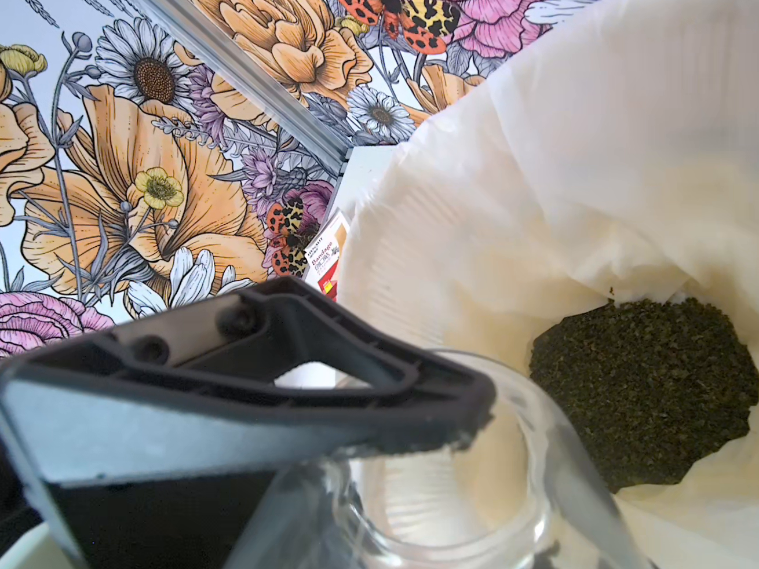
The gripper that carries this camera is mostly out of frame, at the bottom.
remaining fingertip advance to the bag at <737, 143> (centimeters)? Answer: 16.6
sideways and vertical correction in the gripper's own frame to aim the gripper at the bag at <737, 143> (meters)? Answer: right by 0.159; up by 0.083
